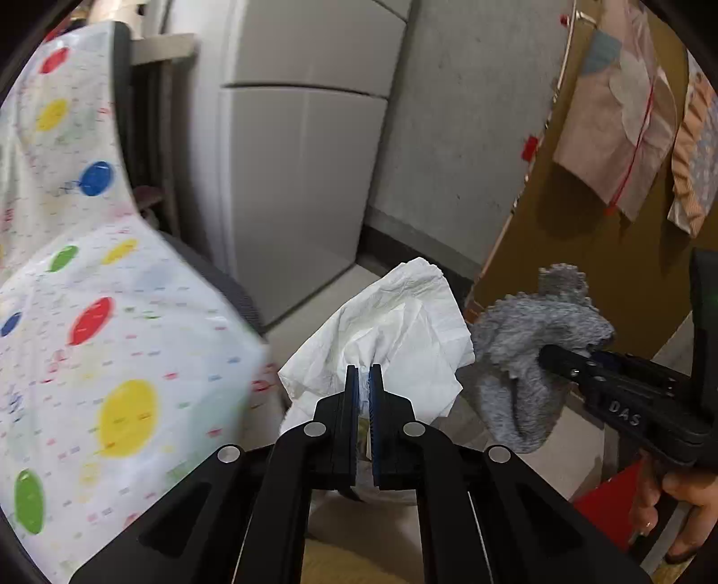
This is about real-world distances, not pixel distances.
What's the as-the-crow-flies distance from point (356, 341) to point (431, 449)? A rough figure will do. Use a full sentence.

The 3D distance between point (356, 341) and point (431, 449) comes to 7 centimetres.

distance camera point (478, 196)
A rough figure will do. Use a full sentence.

Measured from the camera, point (478, 196) is 73 centimetres away.

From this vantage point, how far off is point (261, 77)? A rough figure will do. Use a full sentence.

From where the picture was taken, point (261, 77) is about 31 centimetres away.

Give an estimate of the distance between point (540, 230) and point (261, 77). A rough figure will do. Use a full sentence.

Taking depth into account, point (540, 230) and point (261, 77) are 74 centimetres apart.

